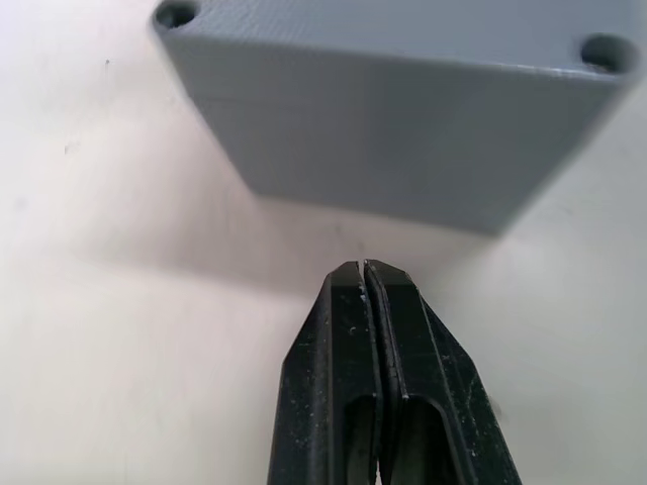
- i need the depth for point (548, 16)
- 60 mm.
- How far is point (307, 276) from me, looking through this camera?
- 107 mm.
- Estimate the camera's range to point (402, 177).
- 86 mm.
